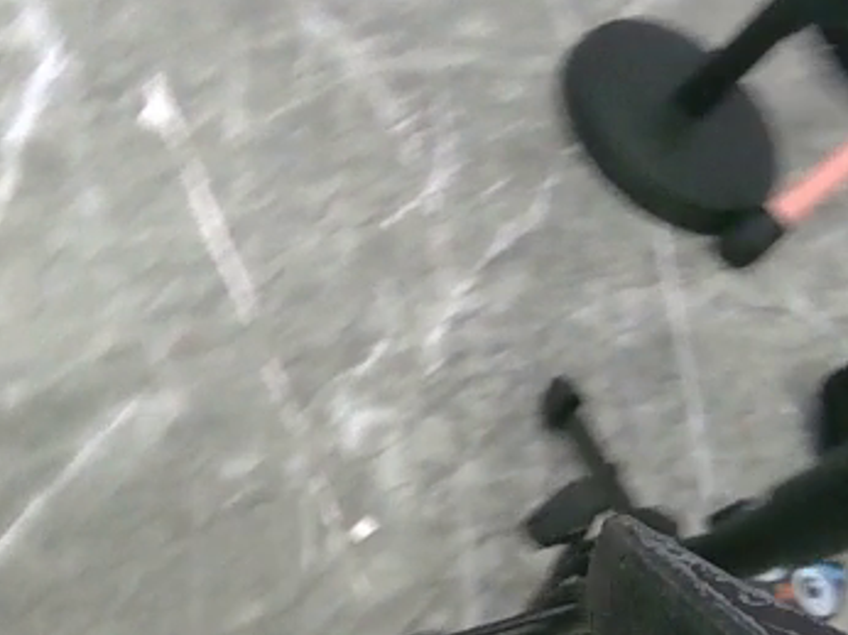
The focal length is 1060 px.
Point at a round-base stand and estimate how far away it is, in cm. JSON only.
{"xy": [694, 170], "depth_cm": 44.3}
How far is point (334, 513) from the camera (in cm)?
32.6
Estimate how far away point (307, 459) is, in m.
0.331
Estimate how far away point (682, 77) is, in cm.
46.7
